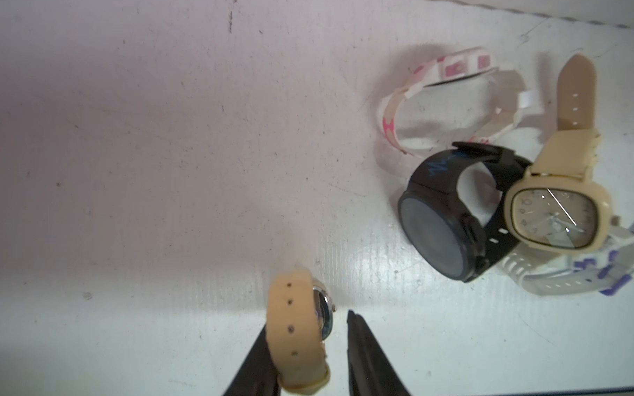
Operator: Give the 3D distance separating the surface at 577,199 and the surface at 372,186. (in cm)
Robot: About 9 cm.
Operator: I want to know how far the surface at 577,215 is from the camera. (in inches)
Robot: About 4 in.
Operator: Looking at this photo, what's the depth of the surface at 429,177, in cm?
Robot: About 11 cm.
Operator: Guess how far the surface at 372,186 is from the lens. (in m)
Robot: About 0.13 m.
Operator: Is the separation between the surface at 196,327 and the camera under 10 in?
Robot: Yes.
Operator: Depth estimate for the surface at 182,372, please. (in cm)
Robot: About 14 cm.
